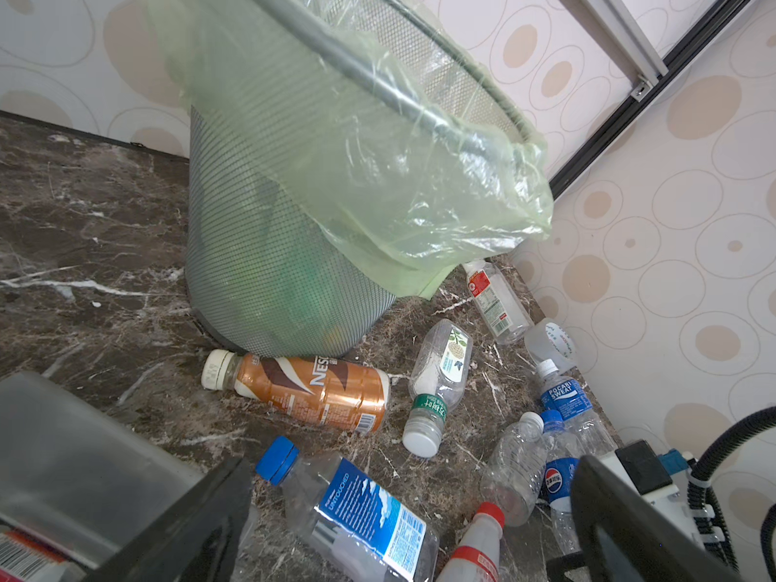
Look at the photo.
1. From what you can see on screen, is the blue-capped bottle at (355, 524) up or down from the brown-labelled bottle at (332, 393)?
down
2. Without moving the gripper, would the brown-labelled bottle at (332, 393) need to be moved left to get in line with it? Yes or no?
no
3. Are the parallel jaws to the right of the blue-capped bottle at (355, 524)? Yes or no?
yes
